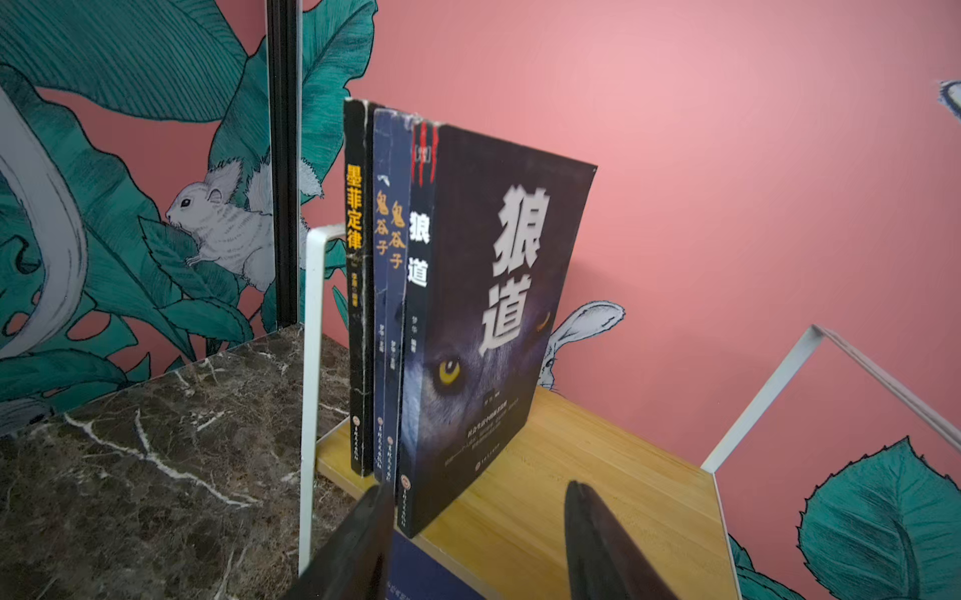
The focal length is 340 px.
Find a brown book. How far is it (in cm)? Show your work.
Position in the image: (354, 261)
Opposite edges: (361, 100), (361, 476)
Apparent span = 476 - 100 = 376 px
Actual span ≈ 20.7 cm
Distance from the camera = focal length · actual span / apparent span = 340 · 20.7 / 376 = 18.7 cm
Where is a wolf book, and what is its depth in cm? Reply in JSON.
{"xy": [499, 311], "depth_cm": 20.3}
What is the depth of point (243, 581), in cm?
33.6
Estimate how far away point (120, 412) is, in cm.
45.4
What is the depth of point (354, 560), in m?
0.066
